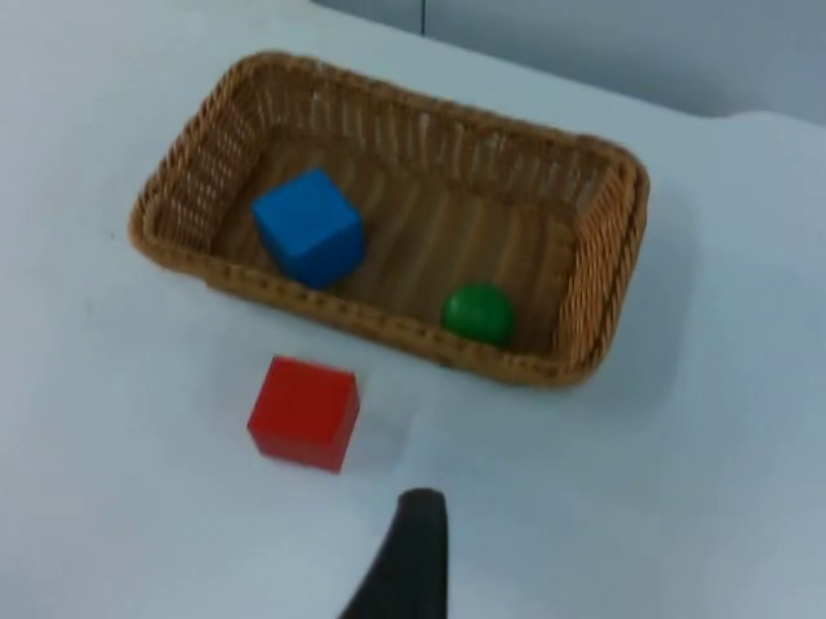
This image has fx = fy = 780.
Question: how wide is the blue block, more than 40 millimetres?
Answer: yes

Question: Next: overall length of the basket.
Answer: It's 295 millimetres long.

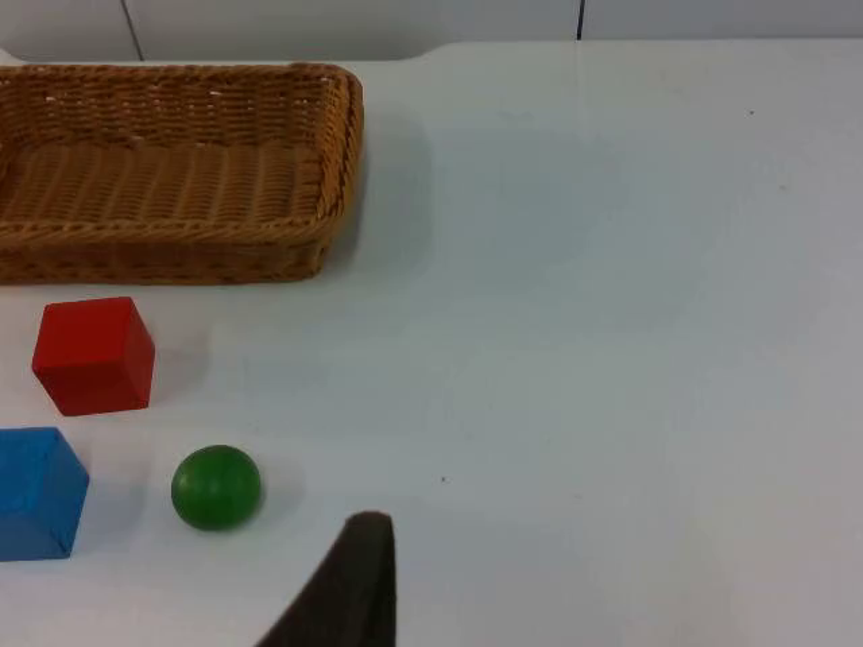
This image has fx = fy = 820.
Question: how wide is the red cube, more than 30 millimetres?
Answer: yes

